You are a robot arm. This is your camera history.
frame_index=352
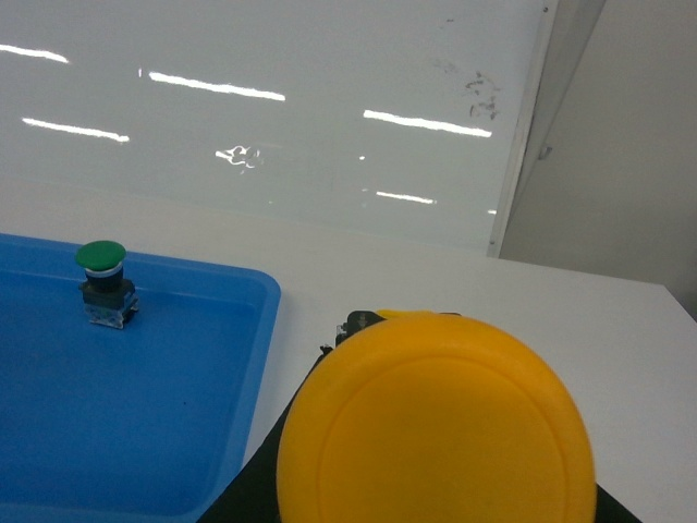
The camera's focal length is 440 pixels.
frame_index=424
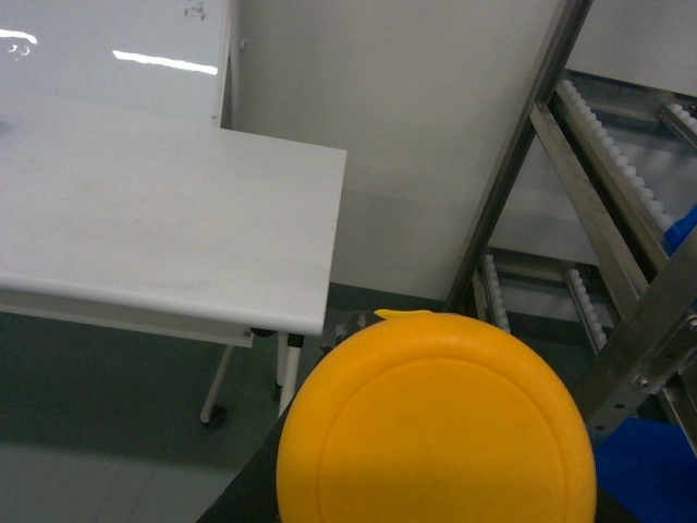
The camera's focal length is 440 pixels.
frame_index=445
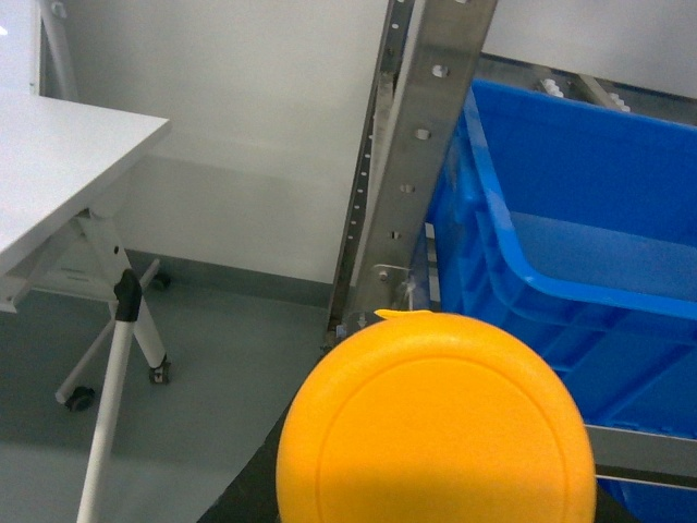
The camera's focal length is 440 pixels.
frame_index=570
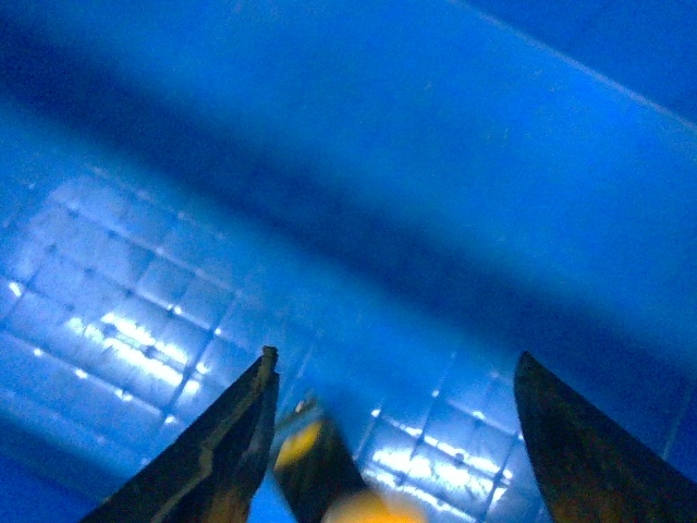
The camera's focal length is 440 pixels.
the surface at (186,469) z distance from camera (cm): 6.7
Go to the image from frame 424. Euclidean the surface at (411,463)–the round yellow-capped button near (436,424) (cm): 0.9
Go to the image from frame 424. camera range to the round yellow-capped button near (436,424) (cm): 6.0
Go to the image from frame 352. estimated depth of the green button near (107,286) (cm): 37.3
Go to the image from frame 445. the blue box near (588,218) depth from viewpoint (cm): 59.1
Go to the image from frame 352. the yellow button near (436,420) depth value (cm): 6.0
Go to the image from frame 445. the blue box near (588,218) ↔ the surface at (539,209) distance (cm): 7.1
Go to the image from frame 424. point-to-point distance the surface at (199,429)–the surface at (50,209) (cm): 74.8
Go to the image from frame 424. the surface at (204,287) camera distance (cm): 48.7
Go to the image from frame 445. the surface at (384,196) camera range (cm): 38.4
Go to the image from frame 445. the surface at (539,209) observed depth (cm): 58.3
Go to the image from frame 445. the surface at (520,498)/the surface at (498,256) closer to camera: surface at (520,498)
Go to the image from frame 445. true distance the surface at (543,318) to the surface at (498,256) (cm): 4.9
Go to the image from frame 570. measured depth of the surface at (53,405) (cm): 19.5
